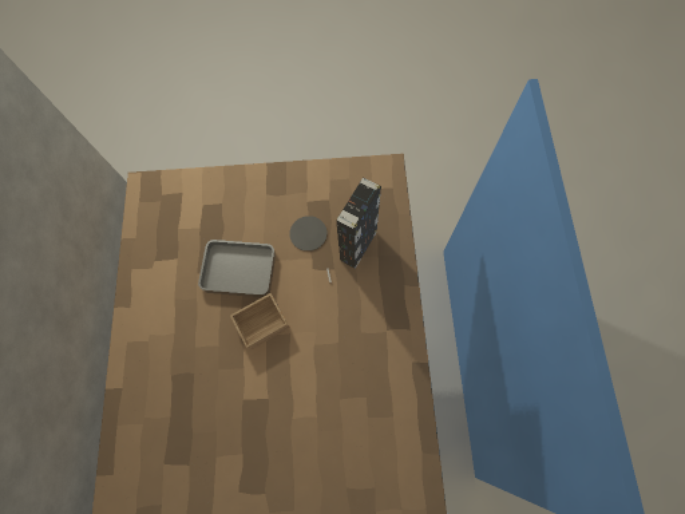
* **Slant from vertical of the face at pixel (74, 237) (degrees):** 0
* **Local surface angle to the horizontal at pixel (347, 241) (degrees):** 90
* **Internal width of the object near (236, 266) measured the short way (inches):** 4.7
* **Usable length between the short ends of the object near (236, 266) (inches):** 6.3
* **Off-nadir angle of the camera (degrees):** 20
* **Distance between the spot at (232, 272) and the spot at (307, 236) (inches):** 8.0
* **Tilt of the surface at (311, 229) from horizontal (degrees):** 0
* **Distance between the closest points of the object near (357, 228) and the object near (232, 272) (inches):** 6.3
